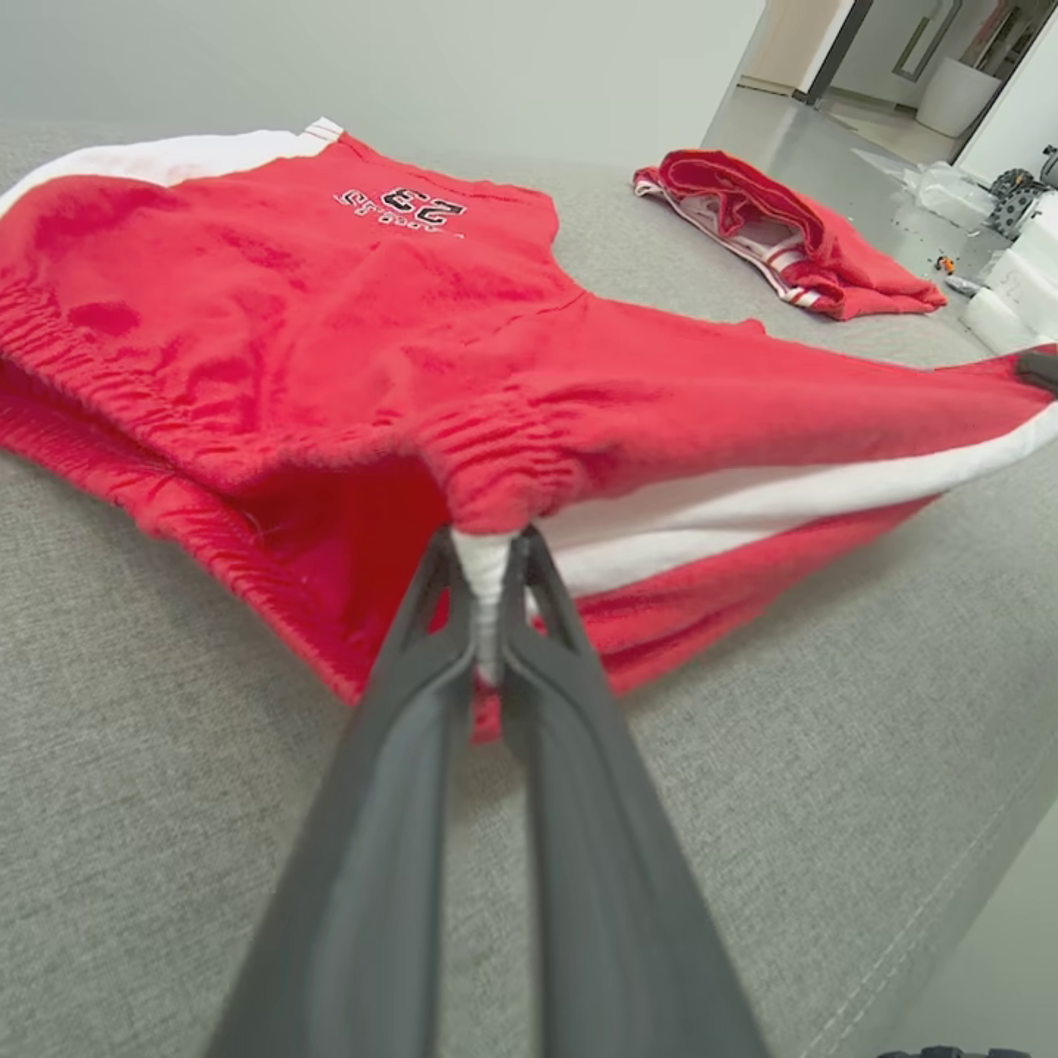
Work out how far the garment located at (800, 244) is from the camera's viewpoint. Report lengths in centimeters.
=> 44cm
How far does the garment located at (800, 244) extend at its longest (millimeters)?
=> 184mm
